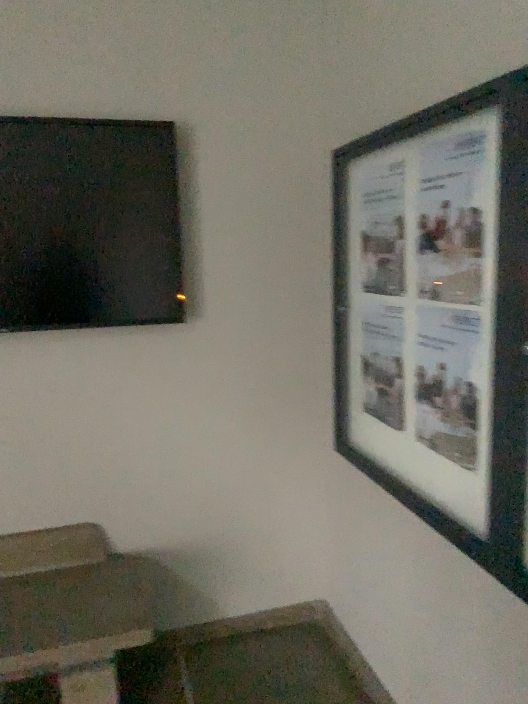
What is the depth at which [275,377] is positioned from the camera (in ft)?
8.09

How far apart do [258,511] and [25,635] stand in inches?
40.0

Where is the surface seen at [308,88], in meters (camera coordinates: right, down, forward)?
(0.18, -1.01, 2.31)

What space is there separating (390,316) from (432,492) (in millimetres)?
558

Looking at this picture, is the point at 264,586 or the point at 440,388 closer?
the point at 440,388

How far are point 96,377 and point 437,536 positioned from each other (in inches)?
53.3

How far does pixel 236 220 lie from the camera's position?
2.32m

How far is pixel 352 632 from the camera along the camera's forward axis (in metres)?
2.38

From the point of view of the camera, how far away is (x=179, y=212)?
2.21 metres

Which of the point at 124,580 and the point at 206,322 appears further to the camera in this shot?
the point at 206,322

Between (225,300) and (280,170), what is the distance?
56cm

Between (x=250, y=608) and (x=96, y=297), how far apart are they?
1520 millimetres

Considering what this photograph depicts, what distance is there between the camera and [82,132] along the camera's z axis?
80.6 inches

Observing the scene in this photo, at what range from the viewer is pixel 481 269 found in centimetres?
142

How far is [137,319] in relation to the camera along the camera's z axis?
218 centimetres

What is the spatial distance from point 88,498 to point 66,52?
166 centimetres

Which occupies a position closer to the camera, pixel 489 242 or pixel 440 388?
pixel 489 242

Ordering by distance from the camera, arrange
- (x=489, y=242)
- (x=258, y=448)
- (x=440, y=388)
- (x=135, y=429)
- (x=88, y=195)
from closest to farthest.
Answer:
(x=489, y=242)
(x=440, y=388)
(x=88, y=195)
(x=135, y=429)
(x=258, y=448)

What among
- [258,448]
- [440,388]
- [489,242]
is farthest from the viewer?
[258,448]

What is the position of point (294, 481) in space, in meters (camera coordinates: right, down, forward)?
(0.14, 0.60, 2.56)

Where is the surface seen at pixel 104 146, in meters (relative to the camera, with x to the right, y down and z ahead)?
(-0.56, -0.70, 2.07)

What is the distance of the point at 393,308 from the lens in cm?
187

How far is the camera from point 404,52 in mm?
1714
